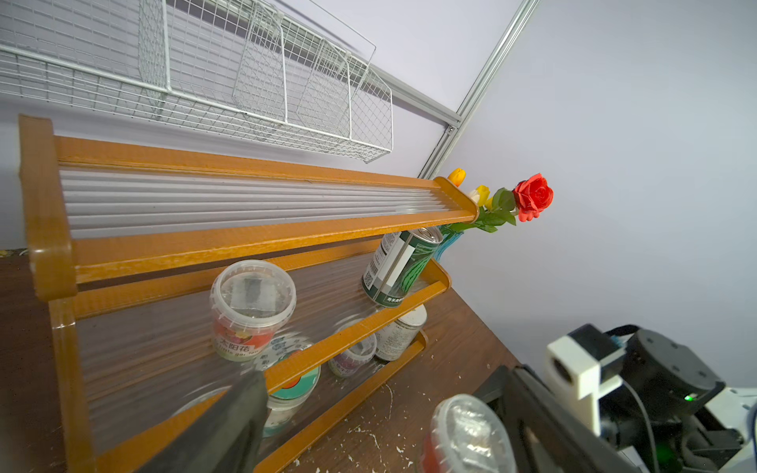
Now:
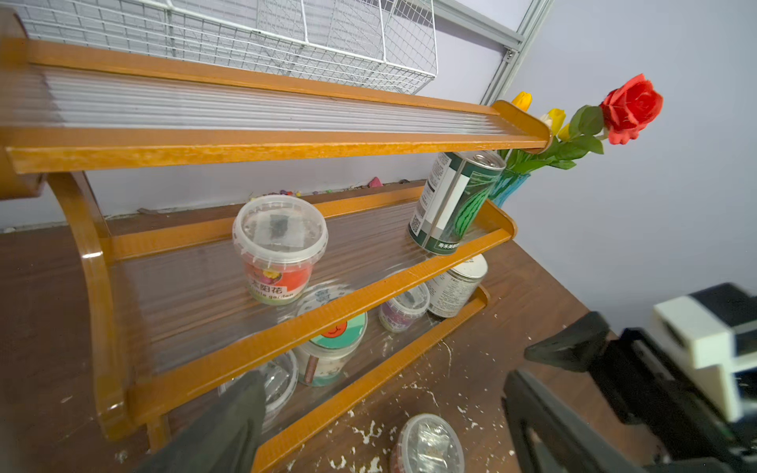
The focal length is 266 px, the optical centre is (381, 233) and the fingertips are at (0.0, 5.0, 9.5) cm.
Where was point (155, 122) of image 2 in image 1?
[171, 221]
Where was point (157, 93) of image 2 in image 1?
[167, 188]
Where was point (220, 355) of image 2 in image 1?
[186, 413]
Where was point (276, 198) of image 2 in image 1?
[250, 262]
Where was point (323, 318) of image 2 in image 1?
[284, 372]
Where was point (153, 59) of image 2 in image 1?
[160, 151]
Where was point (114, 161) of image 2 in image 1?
[150, 266]
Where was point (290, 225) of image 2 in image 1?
[263, 289]
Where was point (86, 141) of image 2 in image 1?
[130, 251]
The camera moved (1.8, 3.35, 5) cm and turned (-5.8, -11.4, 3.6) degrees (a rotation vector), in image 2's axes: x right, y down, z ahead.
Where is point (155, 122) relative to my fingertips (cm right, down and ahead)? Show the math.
In image 1: (171, 221)
Lens distortion: small
Corrected for the turn = (171, 221) rotated by (5.8, 11.4, -3.6) degrees = (244, 207)
Disparity in x = 244 − 155 = 89 px
Pixels from centre = 244 − 381 = -137 px
Depth = (focal length × move right − pixels from centre × move ahead) ÷ disparity = (266 × 1.8 − (-137) × 5) ÷ 89 = (478.8 − (-685)) ÷ 89 = 1163.8 ÷ 89 = 13.1 cm
Right of the camera ≈ -11.2 cm
Down from the camera ≈ -5.1 cm
From the fingertips = (right, down, depth) − fingertips = (-11.2, -5.1, 13.1) − (0.0, 5.0, 9.5) = (-11.2, -10.1, 3.6) cm
Between the fingers? no
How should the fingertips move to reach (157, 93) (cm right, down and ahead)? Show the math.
In image 1: (167, 188)
Lens distortion: small
Corrected for the turn = (167, 188) rotated by (5.8, 11.4, -3.6) degrees = (237, 178)
Disparity in y = 178 − 93 = 85 px
Pixels from centre = 178 − 233 = -55 px
Depth = (focal length × move down − pixels from centre × move ahead) ÷ disparity = (266 × 3.35 − (-55) × 5) ÷ 85 = (891.1 − (-275)) ÷ 85 = 1166.1 ÷ 85 = 13.7 cm
Right of the camera ≈ -11.6 cm
Down from the camera ≈ -6.8 cm
From the fingertips = (right, down, depth) − fingertips = (-11.6, -6.8, 13.7) − (0.0, 5.0, 9.5) = (-11.6, -11.8, 4.2) cm
Between the fingers? no
